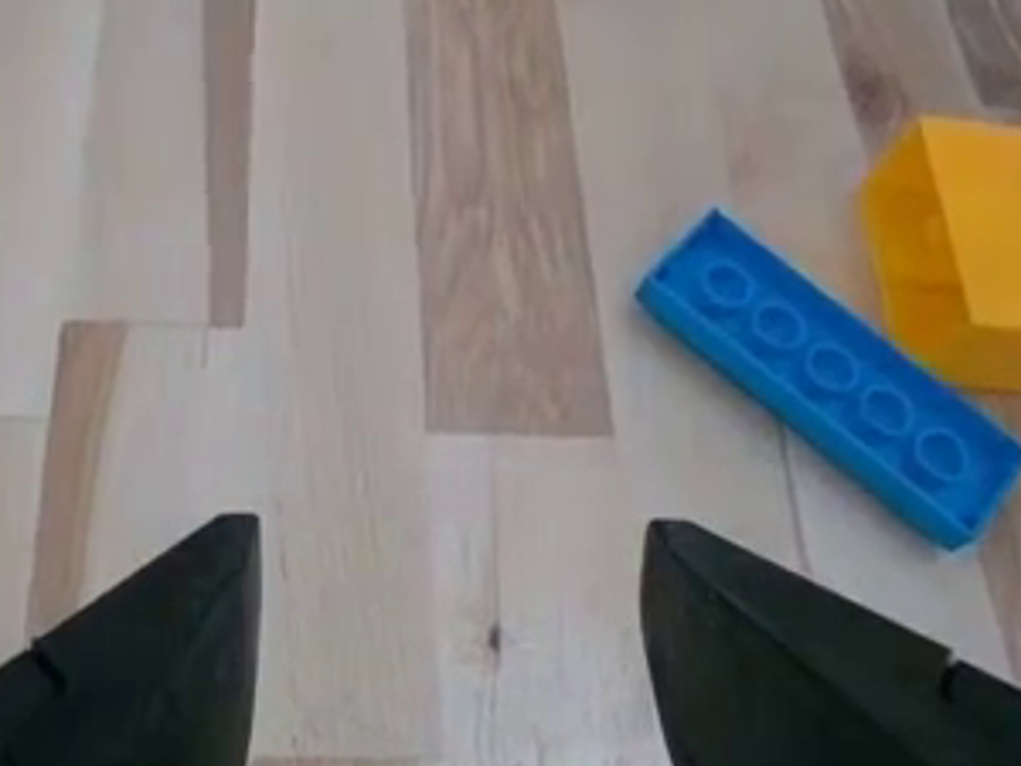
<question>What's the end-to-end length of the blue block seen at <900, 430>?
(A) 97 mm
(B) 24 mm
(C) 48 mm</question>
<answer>A</answer>
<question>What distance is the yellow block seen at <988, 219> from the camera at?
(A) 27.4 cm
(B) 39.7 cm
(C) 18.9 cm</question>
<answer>A</answer>
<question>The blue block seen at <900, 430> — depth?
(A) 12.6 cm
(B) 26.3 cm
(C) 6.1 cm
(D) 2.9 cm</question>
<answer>B</answer>
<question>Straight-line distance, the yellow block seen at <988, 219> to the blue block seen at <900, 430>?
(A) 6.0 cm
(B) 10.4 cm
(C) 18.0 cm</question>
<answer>A</answer>
